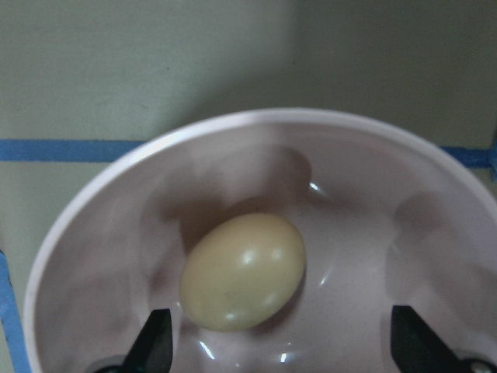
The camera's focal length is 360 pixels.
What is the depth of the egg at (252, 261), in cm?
14.2
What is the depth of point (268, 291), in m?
0.139
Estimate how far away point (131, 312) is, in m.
0.151
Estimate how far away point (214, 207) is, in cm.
16.0
